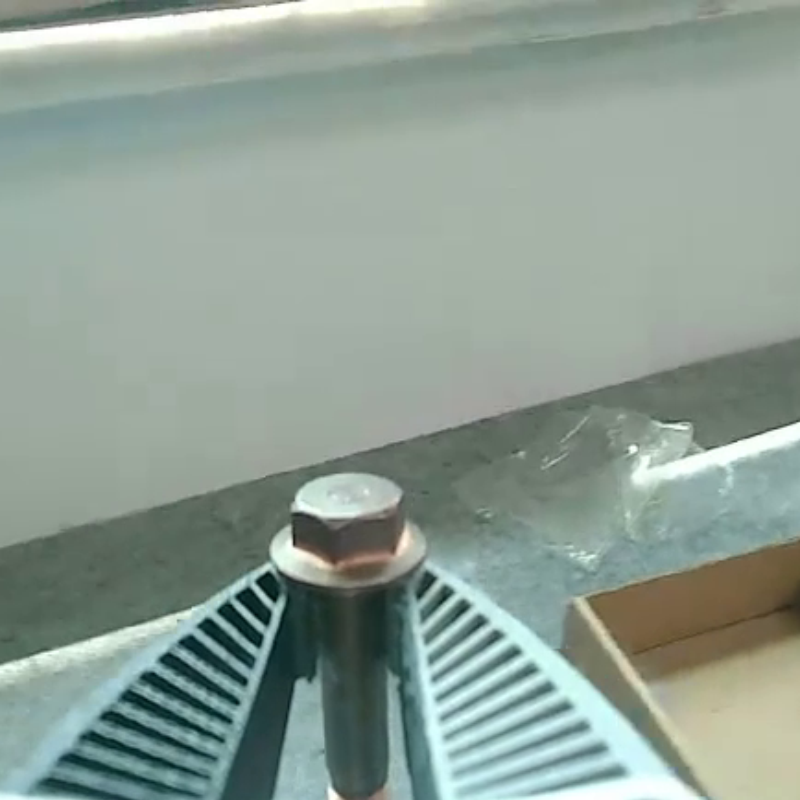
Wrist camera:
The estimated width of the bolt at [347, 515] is 0.7 in.
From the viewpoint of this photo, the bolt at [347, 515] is 4.6 in away.
